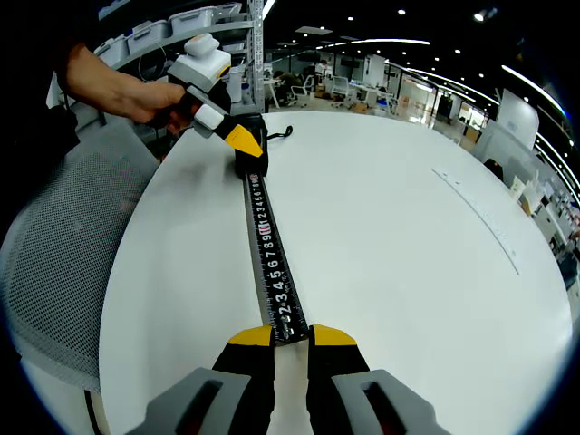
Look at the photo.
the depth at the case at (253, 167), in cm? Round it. Looks like 25 cm.
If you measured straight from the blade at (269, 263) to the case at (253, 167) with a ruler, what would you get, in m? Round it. roughly 0.16 m
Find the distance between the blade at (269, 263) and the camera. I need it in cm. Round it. Roughly 15 cm.
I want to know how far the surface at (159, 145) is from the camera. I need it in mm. Estimated at 847 mm.
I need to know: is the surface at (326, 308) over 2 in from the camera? yep
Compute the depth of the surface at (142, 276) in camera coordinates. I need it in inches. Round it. 6 in.
